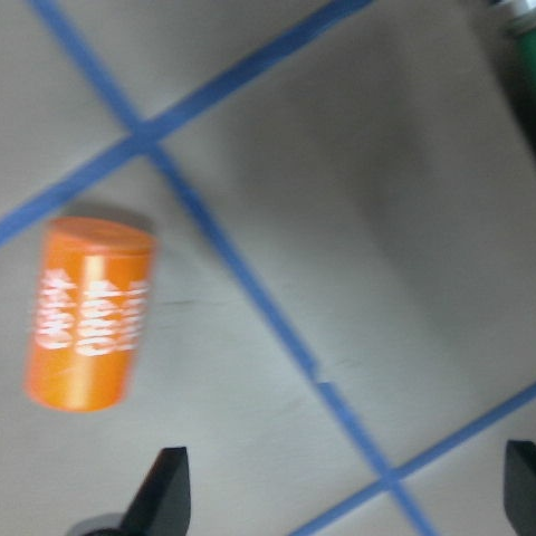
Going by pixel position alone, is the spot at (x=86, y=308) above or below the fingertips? The spot at (x=86, y=308) appears above the fingertips in the 2D image.
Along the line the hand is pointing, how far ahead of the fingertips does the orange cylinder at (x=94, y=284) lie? Around 2.8 inches to go.
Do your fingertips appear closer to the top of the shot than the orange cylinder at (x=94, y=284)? No.
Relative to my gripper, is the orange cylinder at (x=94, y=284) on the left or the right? Left, as far as I can tell.
